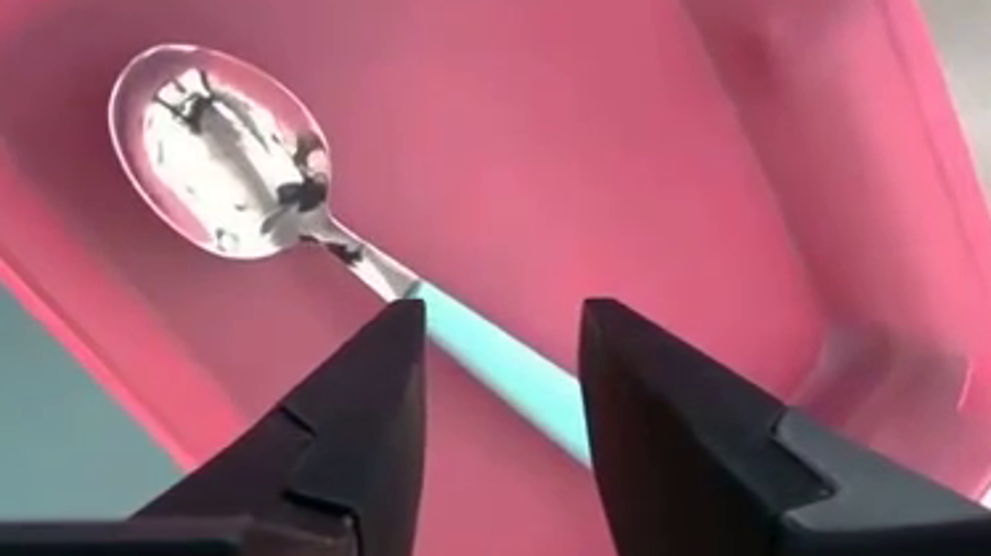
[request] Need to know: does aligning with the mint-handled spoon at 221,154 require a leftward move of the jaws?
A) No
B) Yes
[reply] B
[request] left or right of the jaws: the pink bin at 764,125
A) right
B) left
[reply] A
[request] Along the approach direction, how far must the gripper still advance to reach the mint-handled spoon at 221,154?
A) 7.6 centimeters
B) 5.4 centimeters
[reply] A
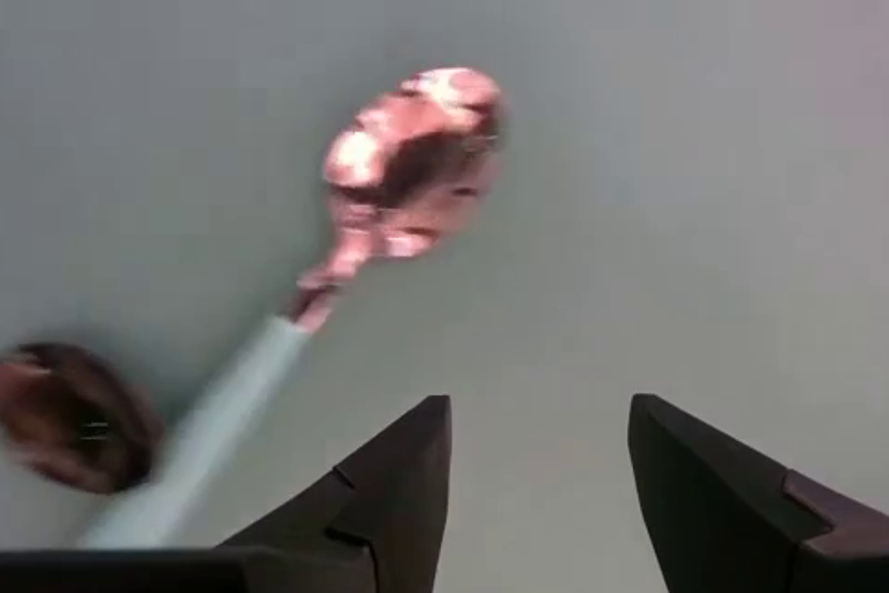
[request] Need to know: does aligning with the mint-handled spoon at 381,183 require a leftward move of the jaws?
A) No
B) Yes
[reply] B
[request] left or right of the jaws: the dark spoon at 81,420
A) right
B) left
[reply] B
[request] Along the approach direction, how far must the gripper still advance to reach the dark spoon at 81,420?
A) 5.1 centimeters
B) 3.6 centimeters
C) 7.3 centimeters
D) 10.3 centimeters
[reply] A
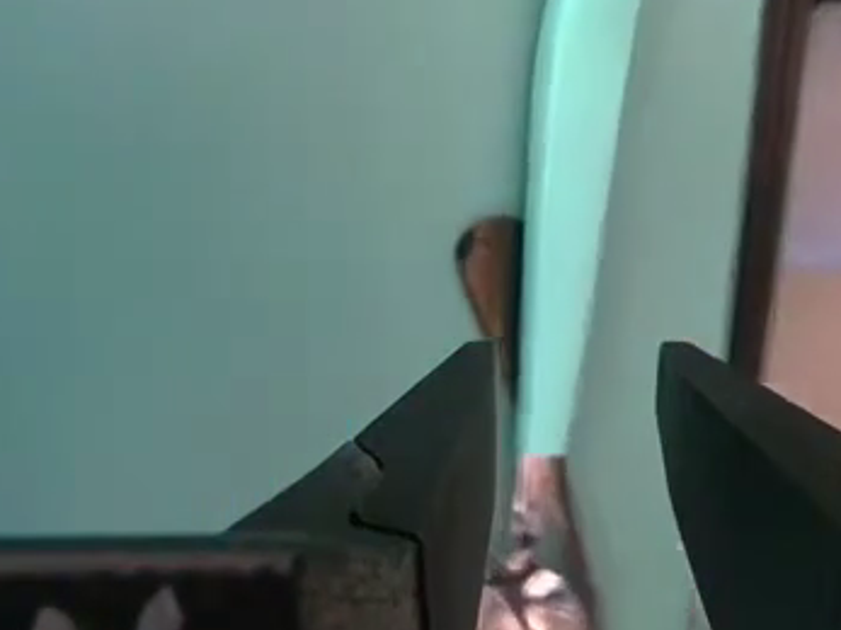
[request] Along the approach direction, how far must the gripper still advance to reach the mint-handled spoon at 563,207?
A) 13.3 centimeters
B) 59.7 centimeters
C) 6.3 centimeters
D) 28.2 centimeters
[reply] C
